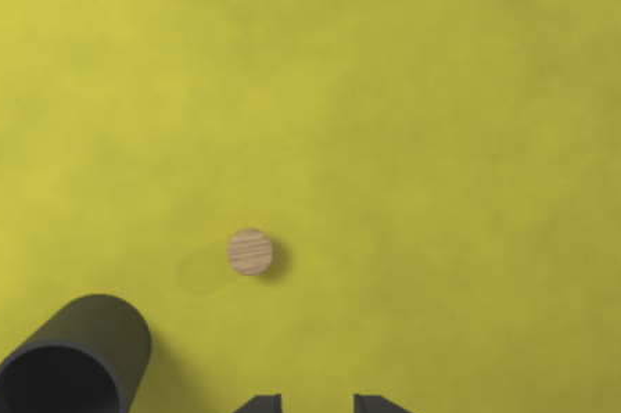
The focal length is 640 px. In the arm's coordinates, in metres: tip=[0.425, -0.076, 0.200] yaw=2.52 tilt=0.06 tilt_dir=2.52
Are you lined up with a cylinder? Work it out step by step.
Cylinder: pixel (250, 251)
Spot straight below the gripper: (258, 245)
Offset right in the image ≈ -0.004 m
Offset up in the image ≈ -0.004 m
Image right, in the arm's axes = (cos(yaw), sin(yaw)) = (cos(2.52), sin(2.52)) = (-0.813, 0.582)
Image up, in the arm's axes = (-sin(yaw), cos(yaw)) = (-0.582, -0.813)
Move = offset right × image right + offset up × image up = -0.004 × (-0.813, 0.582) + (-0.004) × (-0.582, -0.813) = (0.006, 0.001) m
Goal = tip + move = (0.425, -0.076) + (0.006, 0.001) = (0.431, -0.075) m
Distance to move = √(0.006² + 0.001²) = 0.006 m
Lined up (within 0.02 m)? 0.006 < 0.02, so yes
